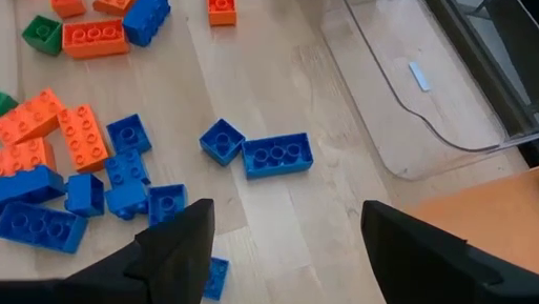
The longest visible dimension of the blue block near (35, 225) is 7 cm.
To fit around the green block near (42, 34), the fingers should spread 4 cm.
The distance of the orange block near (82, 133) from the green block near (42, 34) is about 14 cm.
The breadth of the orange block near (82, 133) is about 3 cm.
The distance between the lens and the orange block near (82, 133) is 33 cm.
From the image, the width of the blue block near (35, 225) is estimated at 3 cm.
